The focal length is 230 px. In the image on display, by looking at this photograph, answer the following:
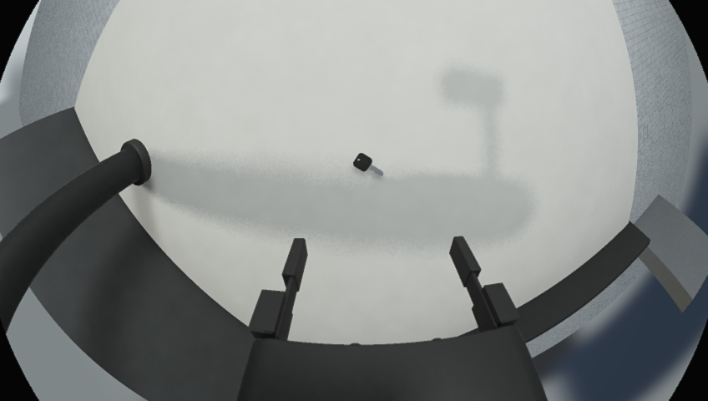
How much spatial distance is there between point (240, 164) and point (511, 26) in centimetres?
43.4

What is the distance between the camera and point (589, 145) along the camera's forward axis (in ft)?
0.859

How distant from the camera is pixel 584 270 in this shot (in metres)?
0.388

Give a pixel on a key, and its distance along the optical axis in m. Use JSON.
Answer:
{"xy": [366, 164], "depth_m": 0.301}

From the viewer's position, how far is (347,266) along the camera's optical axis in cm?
39.3

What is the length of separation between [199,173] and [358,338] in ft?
1.683

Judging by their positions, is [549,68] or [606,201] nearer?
[549,68]

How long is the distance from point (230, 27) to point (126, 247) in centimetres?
48.4

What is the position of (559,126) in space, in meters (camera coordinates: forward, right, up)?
(0.256, 0.332, 0.119)

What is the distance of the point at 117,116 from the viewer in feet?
0.855

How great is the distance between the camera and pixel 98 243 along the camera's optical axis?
26.2cm

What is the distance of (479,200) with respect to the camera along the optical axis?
32.5cm

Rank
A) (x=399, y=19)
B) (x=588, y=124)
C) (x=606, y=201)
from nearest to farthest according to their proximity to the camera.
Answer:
(x=399, y=19), (x=588, y=124), (x=606, y=201)

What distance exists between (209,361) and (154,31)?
0.665 m

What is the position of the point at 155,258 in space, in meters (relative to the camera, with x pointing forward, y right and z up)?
(0.388, -0.459, -0.134)

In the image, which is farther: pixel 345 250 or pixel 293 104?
pixel 345 250

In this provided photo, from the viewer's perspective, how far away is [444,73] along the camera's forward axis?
244 millimetres

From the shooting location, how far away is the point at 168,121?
0.900ft
